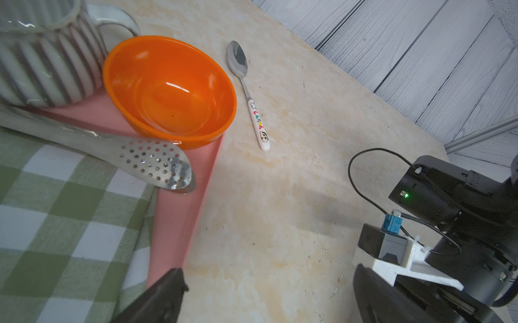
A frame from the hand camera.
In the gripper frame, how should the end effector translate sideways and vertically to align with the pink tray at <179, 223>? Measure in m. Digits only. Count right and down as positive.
(-0.087, 0.039)
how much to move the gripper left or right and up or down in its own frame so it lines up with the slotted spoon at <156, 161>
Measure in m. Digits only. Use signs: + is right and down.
(-0.085, -0.030)
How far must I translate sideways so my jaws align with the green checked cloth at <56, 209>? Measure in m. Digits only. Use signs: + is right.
-0.149
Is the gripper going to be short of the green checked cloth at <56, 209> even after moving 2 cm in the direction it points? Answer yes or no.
Yes
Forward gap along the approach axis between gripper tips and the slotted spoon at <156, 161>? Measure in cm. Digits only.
6.8
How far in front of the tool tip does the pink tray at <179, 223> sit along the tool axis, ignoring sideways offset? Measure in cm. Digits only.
7.8
